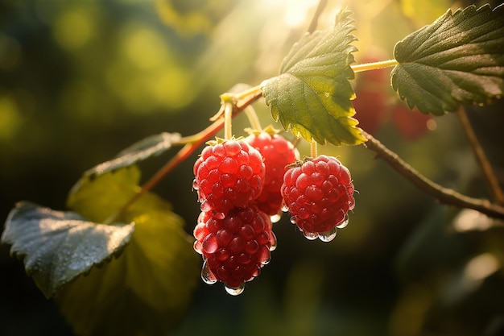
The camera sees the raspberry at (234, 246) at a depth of 0.193 m.
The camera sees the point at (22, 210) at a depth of 0.246 m.
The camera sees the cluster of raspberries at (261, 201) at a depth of 0.211 m.
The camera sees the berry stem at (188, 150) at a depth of 0.243 m.
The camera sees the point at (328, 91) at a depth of 0.183 m.
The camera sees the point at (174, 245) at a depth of 0.269 m.
